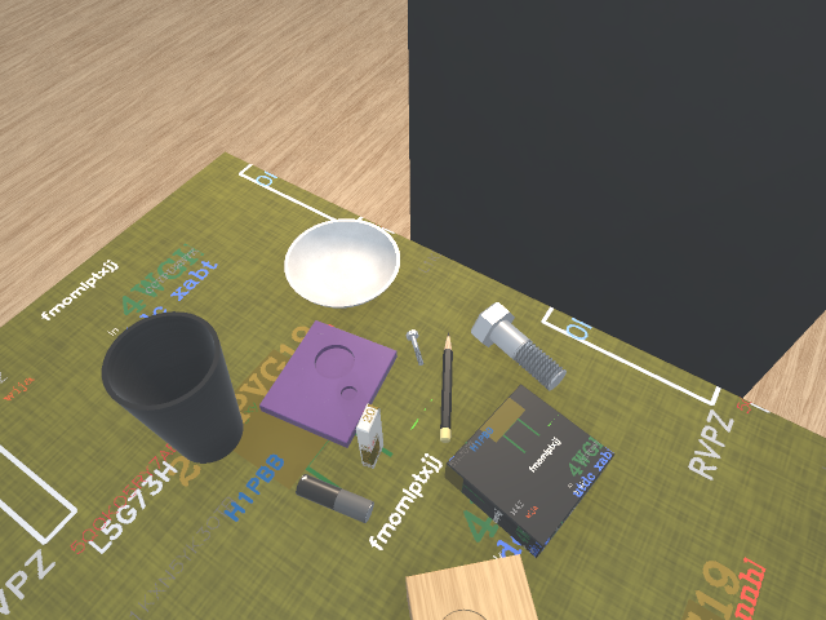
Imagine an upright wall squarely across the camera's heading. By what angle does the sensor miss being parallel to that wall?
54 deg

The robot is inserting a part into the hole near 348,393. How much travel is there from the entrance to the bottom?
4mm

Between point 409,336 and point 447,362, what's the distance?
37mm

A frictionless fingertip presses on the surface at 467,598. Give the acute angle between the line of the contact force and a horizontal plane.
90 deg

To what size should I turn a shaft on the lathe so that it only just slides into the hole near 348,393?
12mm

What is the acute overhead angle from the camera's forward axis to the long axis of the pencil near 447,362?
4 deg

